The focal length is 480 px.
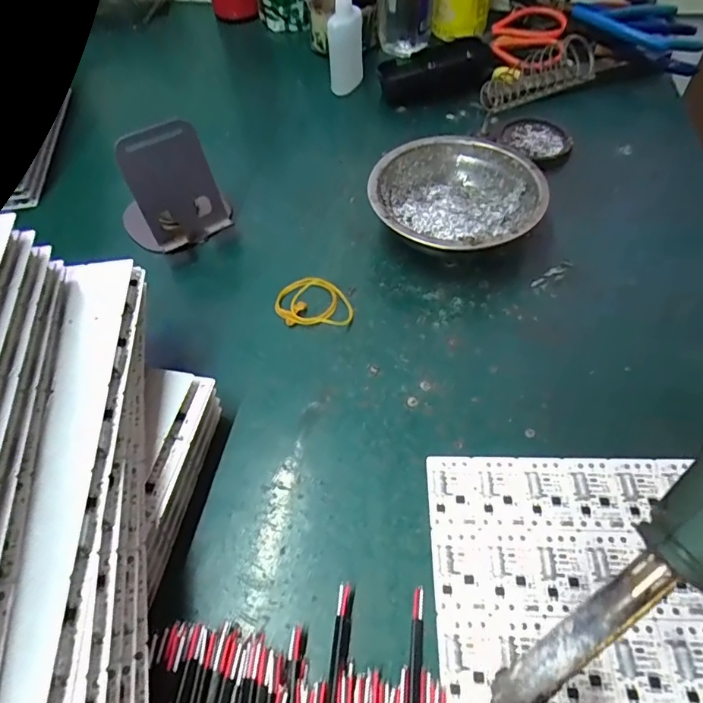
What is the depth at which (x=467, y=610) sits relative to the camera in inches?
9.18

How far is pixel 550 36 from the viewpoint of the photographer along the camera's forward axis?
0.443m

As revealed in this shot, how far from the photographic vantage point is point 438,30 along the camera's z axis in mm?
534

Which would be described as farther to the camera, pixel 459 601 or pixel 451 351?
pixel 451 351

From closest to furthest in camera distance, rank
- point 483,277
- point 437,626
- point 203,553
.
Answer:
point 437,626 → point 203,553 → point 483,277

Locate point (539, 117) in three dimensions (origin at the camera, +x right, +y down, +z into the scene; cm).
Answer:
(16.7, -20.9, 42.9)

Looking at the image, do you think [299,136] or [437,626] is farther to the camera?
[299,136]

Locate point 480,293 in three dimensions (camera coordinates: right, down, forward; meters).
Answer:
(0.093, -0.042, 0.349)

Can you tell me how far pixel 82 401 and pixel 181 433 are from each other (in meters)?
0.057

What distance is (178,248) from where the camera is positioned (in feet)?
1.222

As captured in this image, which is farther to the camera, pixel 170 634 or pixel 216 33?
pixel 216 33

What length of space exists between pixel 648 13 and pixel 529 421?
407 mm

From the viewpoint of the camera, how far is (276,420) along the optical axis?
11.62 inches

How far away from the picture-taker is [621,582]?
0.575ft

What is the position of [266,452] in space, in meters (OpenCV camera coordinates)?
(-0.051, 0.060, 0.285)

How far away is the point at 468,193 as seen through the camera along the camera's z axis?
38.5 centimetres

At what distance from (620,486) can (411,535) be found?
4.67 inches

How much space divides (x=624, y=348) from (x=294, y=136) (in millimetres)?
494

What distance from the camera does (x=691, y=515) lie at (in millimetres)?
162

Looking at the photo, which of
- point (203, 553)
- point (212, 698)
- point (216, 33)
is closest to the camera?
point (212, 698)

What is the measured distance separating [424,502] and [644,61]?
43.9 cm

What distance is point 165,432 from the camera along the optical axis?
0.828 ft

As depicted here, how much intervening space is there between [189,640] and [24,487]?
0.098 m
